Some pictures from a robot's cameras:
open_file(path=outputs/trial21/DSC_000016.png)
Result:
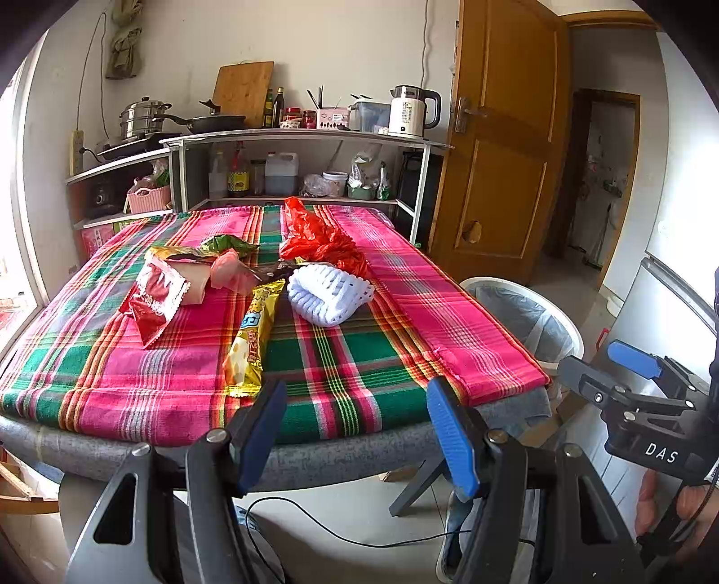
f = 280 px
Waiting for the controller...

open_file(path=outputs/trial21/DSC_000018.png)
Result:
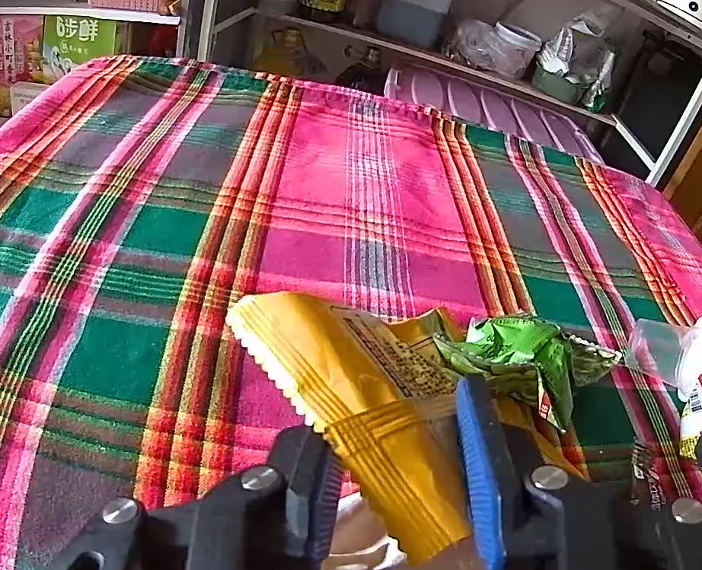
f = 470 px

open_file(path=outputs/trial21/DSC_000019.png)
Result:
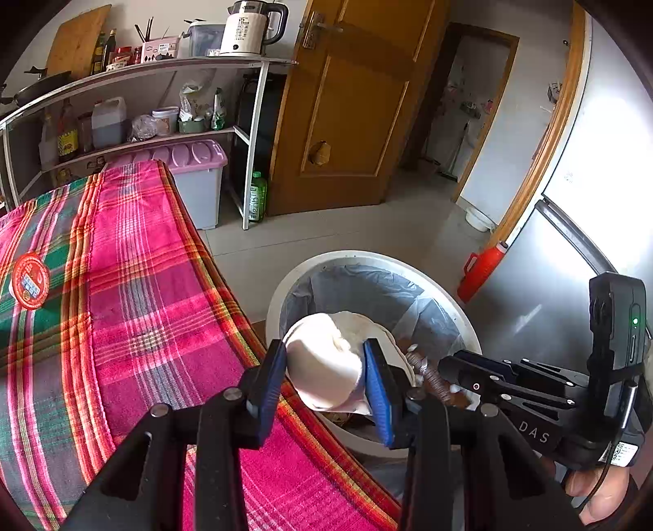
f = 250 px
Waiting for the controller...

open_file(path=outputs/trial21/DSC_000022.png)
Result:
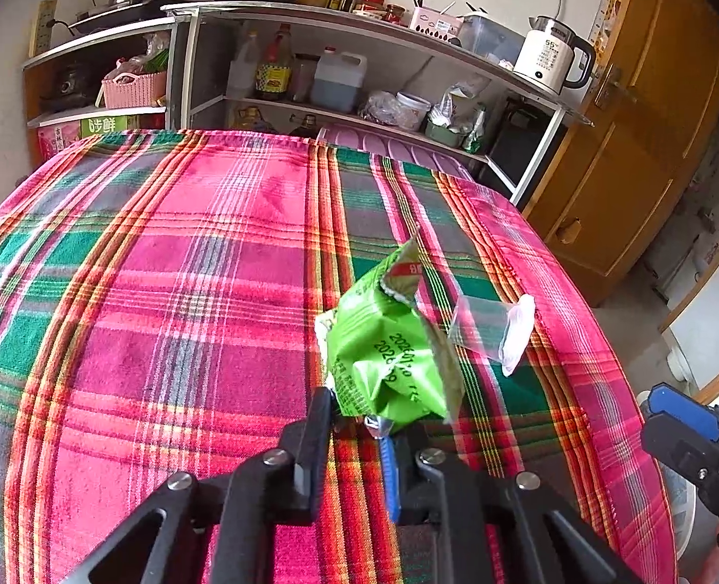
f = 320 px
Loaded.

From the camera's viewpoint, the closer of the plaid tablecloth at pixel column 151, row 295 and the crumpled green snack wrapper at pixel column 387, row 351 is the crumpled green snack wrapper.
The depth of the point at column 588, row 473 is 5.0 inches.
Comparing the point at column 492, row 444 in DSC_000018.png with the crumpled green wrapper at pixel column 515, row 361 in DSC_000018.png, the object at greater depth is the crumpled green wrapper at pixel column 515, row 361 in DSC_000018.png.
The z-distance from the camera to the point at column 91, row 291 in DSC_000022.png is 4.9 inches.
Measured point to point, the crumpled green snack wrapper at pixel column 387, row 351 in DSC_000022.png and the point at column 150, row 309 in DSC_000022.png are 4.8 inches apart.
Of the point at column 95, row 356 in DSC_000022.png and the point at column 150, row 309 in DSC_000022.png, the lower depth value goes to the point at column 95, row 356 in DSC_000022.png.
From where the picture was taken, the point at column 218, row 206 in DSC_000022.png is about 8.0 inches away.
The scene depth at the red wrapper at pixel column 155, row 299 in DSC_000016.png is 8.5 inches.
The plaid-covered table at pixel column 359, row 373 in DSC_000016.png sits 7.9 inches from the camera.
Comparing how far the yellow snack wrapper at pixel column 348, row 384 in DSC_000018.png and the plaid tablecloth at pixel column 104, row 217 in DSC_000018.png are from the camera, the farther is the plaid tablecloth.
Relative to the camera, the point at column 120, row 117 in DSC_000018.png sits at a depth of 10.8 inches.
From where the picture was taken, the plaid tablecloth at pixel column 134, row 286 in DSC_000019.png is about 6.0 inches away.
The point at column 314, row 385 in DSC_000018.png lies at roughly 3.9 inches from the camera.
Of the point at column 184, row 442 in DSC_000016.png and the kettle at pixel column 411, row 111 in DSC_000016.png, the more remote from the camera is the kettle at pixel column 411, row 111 in DSC_000016.png.
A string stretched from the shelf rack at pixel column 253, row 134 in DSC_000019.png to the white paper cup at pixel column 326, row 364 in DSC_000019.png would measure 35.3 inches.
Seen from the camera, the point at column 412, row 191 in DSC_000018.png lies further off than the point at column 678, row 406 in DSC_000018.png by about 3.3 inches.
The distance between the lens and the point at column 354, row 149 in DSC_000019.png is 44.5 inches.
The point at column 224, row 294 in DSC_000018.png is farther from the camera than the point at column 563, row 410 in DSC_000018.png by 1.2 inches.
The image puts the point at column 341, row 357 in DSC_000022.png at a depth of 3.4 inches.
